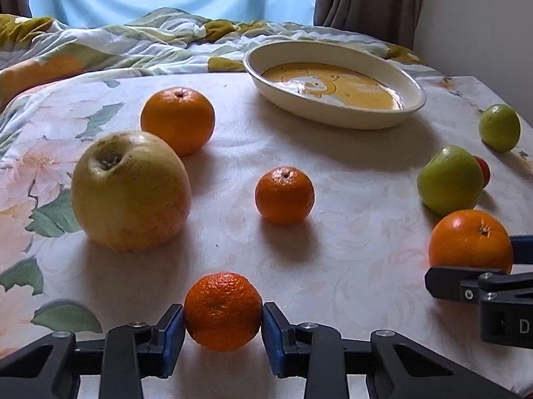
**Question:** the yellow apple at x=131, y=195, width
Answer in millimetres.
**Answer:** 66

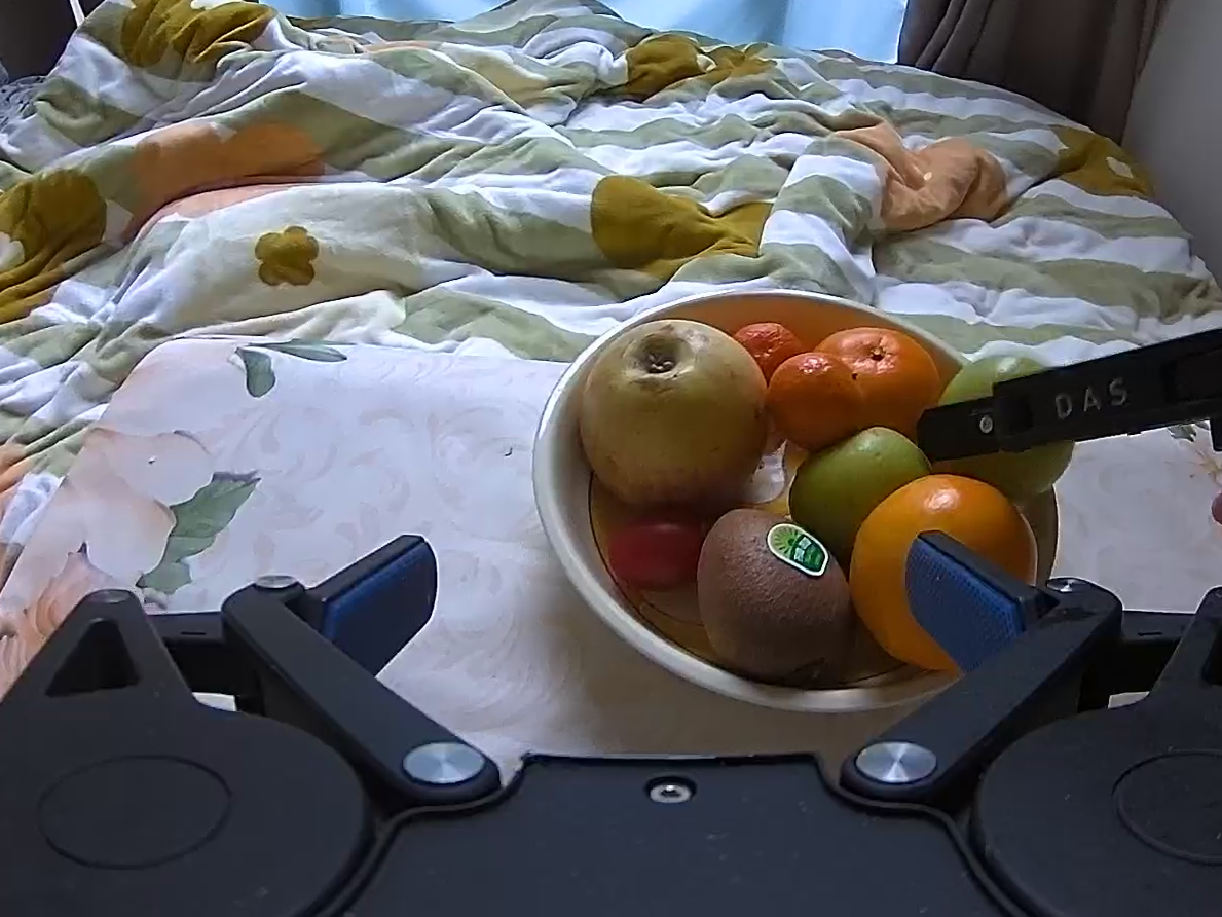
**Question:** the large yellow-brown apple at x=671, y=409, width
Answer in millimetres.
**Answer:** 65

